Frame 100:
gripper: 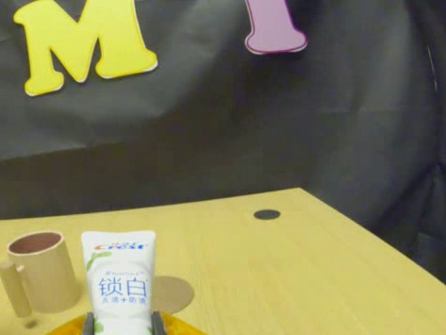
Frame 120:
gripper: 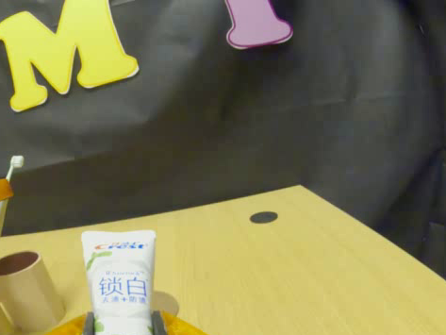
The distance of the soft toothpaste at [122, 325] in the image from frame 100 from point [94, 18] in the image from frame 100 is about 76.4 centimetres.
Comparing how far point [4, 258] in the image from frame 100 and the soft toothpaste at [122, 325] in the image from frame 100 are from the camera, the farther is point [4, 258] in the image from frame 100.
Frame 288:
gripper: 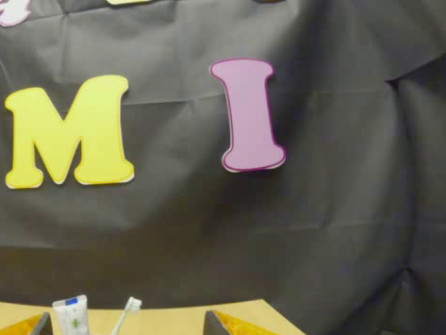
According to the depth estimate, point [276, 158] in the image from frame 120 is 66.8 centimetres from the camera.
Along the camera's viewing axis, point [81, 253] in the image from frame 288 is 61.5 centimetres out.
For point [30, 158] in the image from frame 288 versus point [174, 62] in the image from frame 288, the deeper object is point [174, 62] in the image from frame 288.
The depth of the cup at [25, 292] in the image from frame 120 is 23.5 centimetres.
